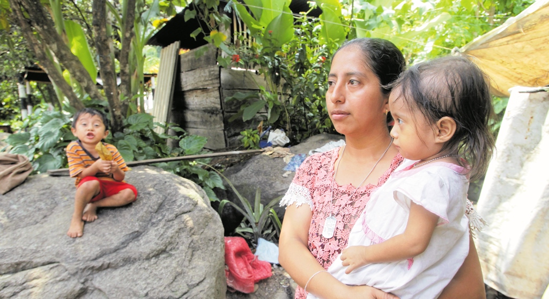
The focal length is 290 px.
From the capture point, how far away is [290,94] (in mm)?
4844

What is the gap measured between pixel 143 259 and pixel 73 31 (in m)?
3.49

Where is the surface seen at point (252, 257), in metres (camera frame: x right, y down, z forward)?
(-0.20, 1.00, 2.70)

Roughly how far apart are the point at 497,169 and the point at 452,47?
1.79m

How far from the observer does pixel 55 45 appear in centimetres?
294

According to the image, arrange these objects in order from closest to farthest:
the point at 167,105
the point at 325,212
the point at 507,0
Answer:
the point at 325,212
the point at 507,0
the point at 167,105

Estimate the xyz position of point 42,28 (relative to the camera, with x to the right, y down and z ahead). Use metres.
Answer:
(-2.26, -1.17, 2.84)

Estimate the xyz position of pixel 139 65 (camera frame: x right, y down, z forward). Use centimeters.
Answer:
(-182, -113, 392)

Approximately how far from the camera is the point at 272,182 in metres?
3.63

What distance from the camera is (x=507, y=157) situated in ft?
6.93

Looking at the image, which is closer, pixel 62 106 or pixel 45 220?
pixel 45 220

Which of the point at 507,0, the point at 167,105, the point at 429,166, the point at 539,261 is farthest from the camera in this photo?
the point at 167,105

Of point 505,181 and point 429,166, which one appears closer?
point 429,166

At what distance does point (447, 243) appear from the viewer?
0.87 meters

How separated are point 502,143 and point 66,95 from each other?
4.13 metres

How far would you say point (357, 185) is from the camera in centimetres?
111

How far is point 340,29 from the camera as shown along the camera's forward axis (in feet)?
13.7

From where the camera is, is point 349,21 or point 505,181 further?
point 349,21

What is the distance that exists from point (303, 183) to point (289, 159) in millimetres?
2826

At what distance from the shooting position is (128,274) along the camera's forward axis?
177 cm

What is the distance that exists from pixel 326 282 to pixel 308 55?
454 cm

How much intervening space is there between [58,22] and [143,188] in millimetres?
2417

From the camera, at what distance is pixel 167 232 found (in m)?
2.03
